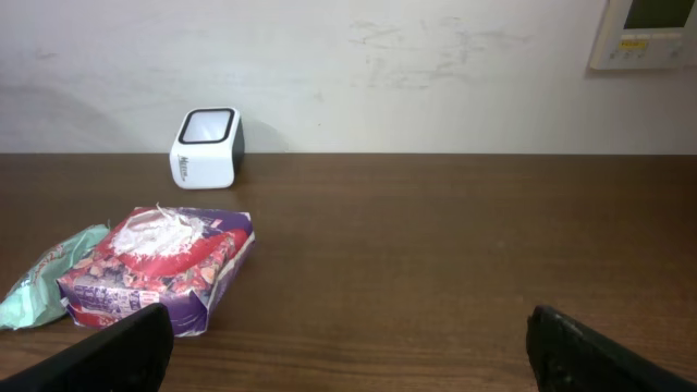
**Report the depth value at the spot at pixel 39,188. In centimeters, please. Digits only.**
54.2

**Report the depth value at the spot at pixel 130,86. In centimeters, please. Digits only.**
59.9

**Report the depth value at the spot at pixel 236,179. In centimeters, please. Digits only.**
55.6

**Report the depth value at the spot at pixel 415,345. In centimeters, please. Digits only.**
28.5

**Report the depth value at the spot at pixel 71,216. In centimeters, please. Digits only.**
46.9

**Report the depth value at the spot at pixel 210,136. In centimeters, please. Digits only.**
52.4

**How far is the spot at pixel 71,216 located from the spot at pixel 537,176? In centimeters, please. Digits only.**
66.8

